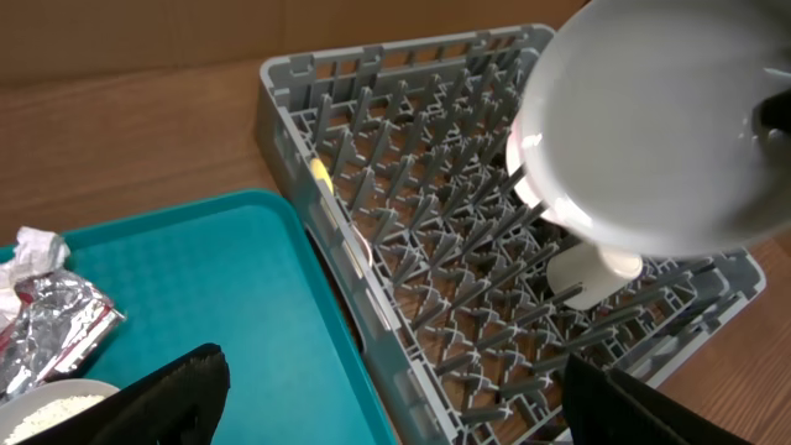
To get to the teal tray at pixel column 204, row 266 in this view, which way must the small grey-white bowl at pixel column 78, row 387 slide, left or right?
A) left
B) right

B

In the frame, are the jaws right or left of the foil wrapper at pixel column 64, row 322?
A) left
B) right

B

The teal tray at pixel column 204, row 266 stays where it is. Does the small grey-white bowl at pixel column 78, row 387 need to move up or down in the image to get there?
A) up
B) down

A

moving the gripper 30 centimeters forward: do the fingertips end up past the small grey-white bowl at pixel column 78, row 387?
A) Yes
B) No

A

